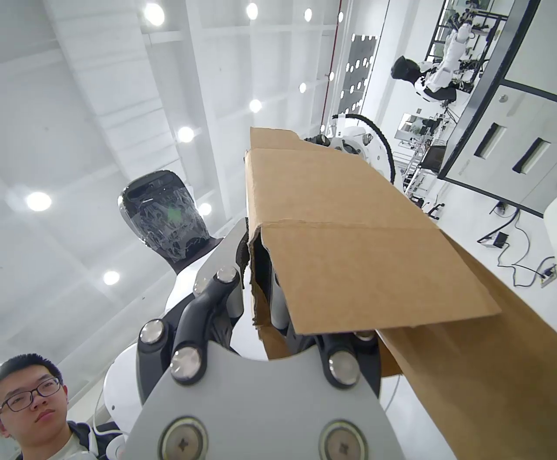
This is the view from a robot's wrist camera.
Input: Which is further off, point [90, 196] or point [423, 38]?
(A) point [90, 196] (B) point [423, 38]
Output: B
Input: Can you estimate how far point [67, 252] is from point [90, 196]?
(A) 1.5 ft (B) 2.5 ft (C) 4.1 ft (D) 0.9 ft
Output: B
Input: What's the distance to point [93, 136] from the camera position?
(A) 3.5 ft (B) 7.3 ft (C) 1.7 ft
Output: B
Input: 4.1 ft — is point [135, 108] closer than that to the camera?
(A) No (B) Yes
Output: A
